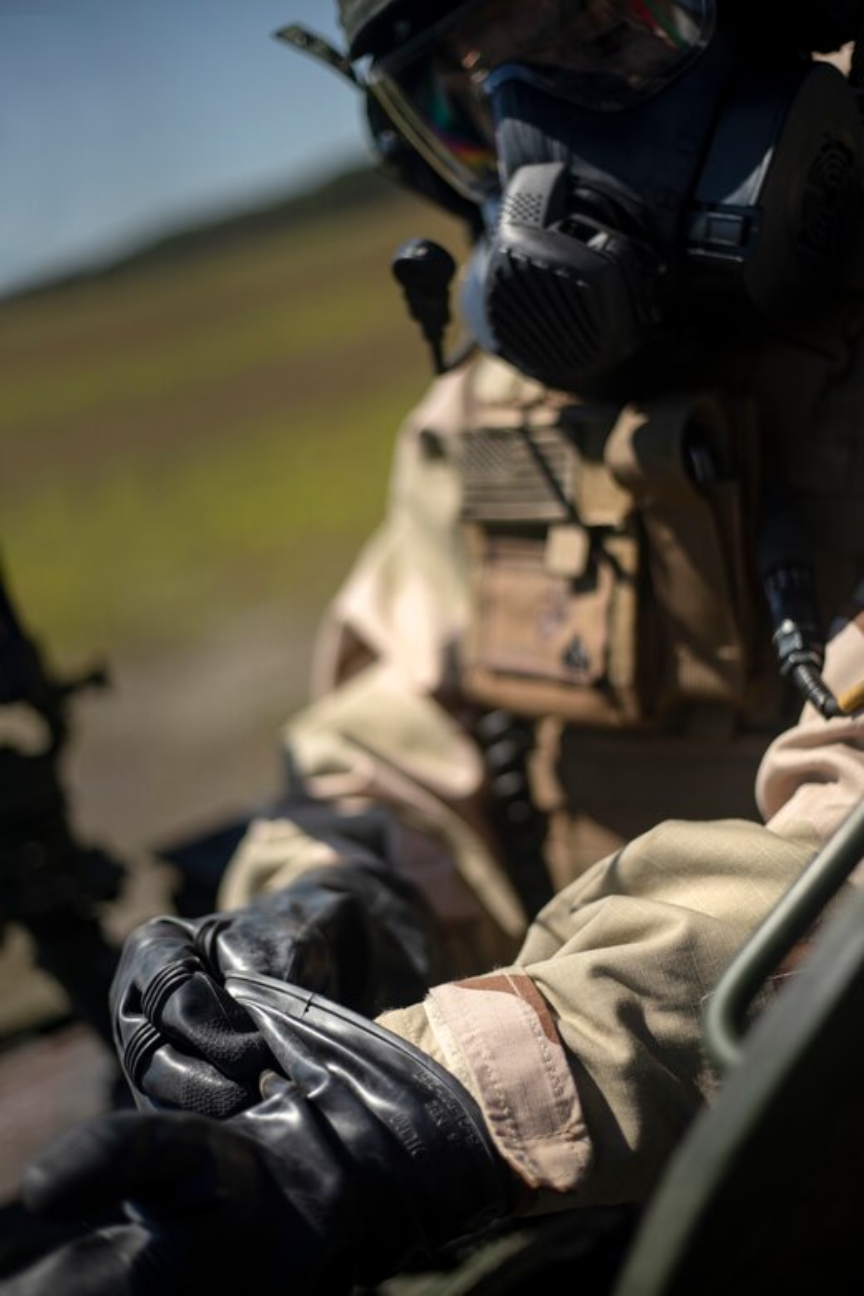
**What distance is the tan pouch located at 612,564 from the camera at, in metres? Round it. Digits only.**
1.08

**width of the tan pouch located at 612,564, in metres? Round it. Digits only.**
0.16

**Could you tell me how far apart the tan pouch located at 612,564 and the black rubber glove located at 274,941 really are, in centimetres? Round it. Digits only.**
30

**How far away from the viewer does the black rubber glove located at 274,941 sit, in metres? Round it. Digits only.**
0.91

